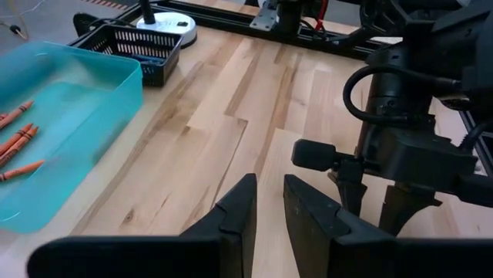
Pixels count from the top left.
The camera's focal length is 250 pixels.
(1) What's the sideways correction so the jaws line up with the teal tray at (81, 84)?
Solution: It comes to 0.294 m left.
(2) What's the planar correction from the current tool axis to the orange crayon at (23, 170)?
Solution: Go 0.283 m left and 0.079 m down.
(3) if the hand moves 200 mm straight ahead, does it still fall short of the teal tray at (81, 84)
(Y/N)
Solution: Y
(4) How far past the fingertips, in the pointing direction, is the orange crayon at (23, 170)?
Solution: That'd be 0.171 m.
